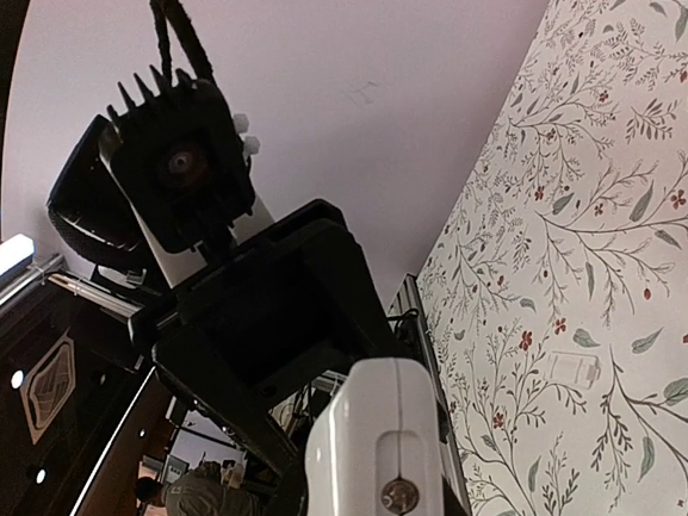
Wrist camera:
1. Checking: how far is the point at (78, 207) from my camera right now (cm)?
16.6 cm
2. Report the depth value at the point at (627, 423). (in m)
0.195 m
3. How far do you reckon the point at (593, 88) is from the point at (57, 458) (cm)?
524.8 cm
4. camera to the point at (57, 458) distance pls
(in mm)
3421 mm
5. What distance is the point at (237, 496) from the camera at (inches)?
103.3 in
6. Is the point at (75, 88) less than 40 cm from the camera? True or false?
False
